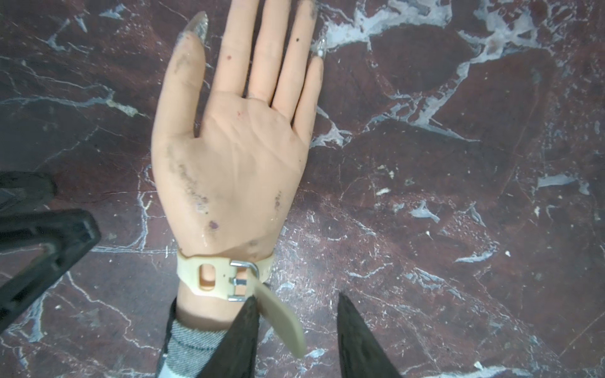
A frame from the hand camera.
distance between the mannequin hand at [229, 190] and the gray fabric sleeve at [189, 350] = 8 cm
